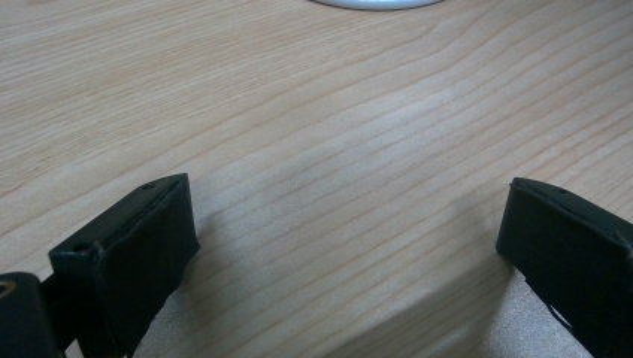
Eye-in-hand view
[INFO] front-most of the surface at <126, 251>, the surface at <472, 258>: the surface at <126, 251>
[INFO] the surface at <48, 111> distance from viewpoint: 118 mm
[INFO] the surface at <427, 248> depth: 98 mm
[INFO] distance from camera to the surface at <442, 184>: 107 mm
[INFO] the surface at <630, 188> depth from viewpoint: 106 mm
